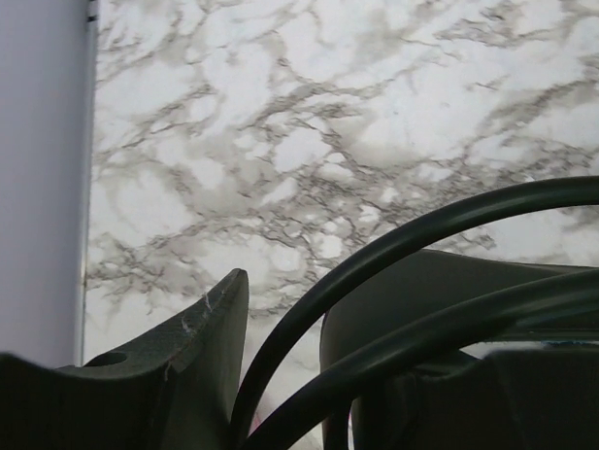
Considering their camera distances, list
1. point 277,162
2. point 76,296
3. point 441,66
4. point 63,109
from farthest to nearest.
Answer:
point 63,109 → point 76,296 → point 277,162 → point 441,66

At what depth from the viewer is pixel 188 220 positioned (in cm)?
44.2

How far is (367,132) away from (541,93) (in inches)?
5.66

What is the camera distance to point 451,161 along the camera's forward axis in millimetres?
346

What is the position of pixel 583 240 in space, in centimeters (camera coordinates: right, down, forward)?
(21.2, 1.1, 30.1)

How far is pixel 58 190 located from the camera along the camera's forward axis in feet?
1.708

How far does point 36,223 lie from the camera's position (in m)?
0.492

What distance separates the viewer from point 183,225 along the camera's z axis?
44.3 centimetres

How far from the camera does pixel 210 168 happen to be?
17.29 inches

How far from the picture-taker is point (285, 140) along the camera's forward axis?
409mm

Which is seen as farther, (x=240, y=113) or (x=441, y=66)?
(x=240, y=113)

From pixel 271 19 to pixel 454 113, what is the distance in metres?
0.216

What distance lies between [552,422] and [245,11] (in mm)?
490

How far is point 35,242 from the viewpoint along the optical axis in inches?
19.23

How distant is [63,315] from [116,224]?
13.0cm

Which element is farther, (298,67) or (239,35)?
(239,35)

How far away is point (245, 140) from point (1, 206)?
0.894 ft

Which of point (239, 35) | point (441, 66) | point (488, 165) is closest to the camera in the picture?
point (488, 165)

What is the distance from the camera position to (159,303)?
0.442m

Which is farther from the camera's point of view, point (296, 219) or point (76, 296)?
point (76, 296)

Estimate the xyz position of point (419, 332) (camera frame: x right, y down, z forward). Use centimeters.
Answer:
(2.1, 1.9, 7.1)

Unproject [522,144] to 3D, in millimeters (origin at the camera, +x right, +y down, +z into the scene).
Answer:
(178, -64, 326)

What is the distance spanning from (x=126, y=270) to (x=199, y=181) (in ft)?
0.422
